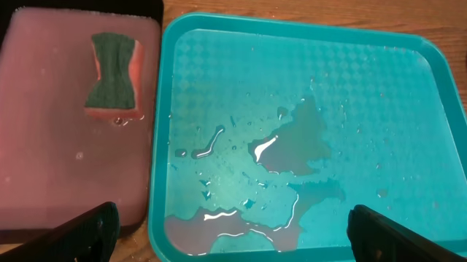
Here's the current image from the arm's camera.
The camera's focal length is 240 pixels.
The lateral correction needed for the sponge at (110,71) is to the left.
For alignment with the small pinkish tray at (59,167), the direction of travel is left.
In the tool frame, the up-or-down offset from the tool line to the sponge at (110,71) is 2.0 cm up.
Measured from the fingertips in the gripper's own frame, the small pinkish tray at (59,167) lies 17.6 cm left, 6.4 cm down and 12.5 cm forward.
